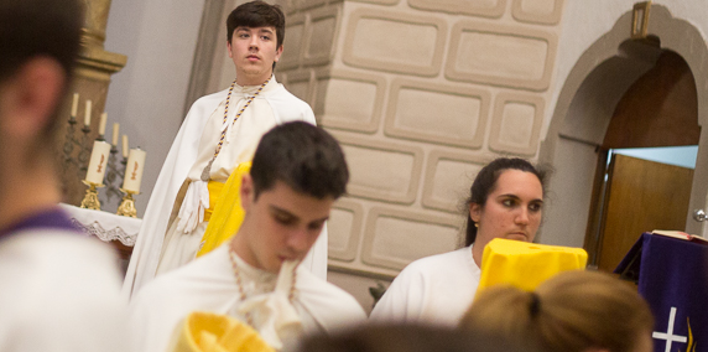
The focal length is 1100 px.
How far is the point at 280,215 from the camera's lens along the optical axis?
238cm

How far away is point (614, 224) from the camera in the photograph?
7.40 m

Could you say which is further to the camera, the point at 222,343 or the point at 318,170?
the point at 318,170

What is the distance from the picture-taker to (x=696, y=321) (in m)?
4.28

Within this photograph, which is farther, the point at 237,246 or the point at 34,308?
the point at 237,246

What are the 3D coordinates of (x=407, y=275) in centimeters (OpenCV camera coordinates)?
(17, 32, 364)

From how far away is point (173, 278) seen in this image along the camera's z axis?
2329mm

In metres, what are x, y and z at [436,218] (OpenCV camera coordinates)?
(0.55, 0.28, 7.50)

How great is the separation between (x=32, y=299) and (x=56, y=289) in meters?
0.03

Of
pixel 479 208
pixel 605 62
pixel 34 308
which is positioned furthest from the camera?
pixel 605 62

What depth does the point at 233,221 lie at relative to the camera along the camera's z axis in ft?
13.0

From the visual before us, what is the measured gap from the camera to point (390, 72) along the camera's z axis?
7562 mm

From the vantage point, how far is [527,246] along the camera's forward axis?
10.9 feet

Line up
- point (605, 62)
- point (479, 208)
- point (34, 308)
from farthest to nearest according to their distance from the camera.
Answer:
1. point (605, 62)
2. point (479, 208)
3. point (34, 308)

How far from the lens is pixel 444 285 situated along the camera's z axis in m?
3.61

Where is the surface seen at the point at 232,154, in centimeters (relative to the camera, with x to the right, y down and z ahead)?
(-53, -9, 479)

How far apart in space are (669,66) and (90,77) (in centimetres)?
394

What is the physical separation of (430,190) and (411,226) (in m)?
0.27

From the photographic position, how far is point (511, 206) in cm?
383

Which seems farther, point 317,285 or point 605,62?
point 605,62

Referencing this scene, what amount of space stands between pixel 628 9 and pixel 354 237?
228cm

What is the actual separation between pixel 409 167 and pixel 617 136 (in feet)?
4.49

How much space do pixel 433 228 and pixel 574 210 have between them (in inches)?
36.9
